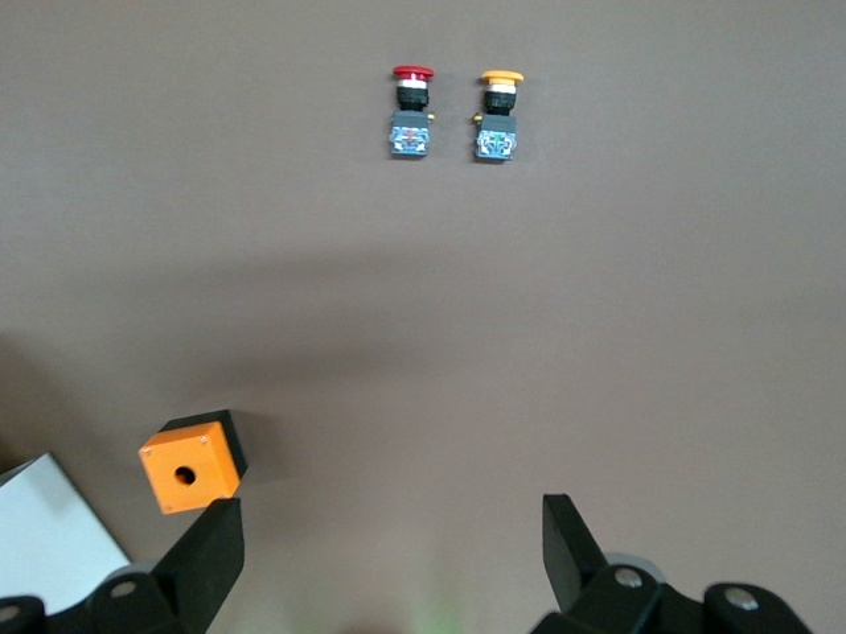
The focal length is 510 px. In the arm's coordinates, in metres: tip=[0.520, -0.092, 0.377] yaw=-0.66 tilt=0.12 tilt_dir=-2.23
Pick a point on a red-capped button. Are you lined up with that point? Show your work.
Red-capped button: at (424, 73)
Spot straight below the gripper: (411, 289)
Error right in the image ≈ 0.016 m
Error up in the image ≈ 0.203 m
Image right, in the arm's axes = (cos(yaw), sin(yaw)) = (cos(-0.66), sin(-0.66)) = (0.790, -0.613)
Image up, in the arm's axes = (-sin(yaw), cos(yaw)) = (0.613, 0.790)
Move = error right * image right + error up * image up = 0.016 * (0.790, -0.613) + 0.203 * (0.613, 0.790) = (0.137, 0.151) m
Goal = tip + move = (0.520, -0.092) + (0.137, 0.151) = (0.657, 0.059) m
Distance to move = sqrt(0.137^2 + 0.151^2) = 0.204 m
Lined up (within 0.02 m)? 0.204 >= 0.02, so no
